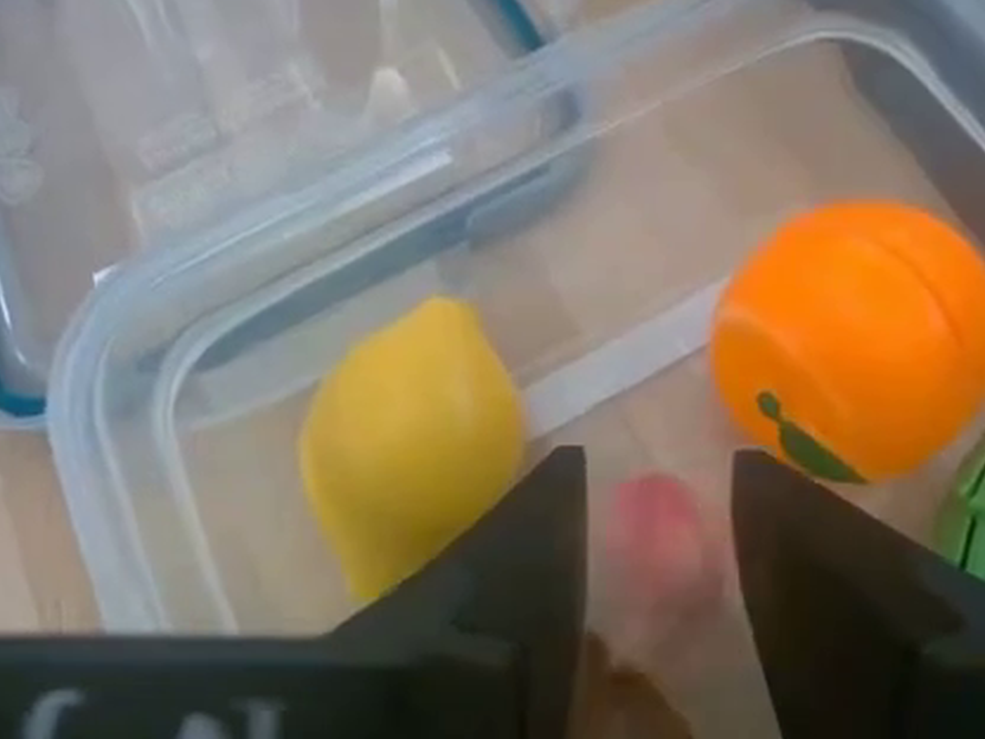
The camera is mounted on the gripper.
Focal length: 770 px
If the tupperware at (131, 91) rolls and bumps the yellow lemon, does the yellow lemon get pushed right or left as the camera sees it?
right
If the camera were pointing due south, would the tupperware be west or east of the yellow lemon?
east
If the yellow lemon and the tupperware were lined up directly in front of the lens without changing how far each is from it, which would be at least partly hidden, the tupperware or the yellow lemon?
the tupperware
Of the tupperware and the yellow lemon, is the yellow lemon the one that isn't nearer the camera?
no
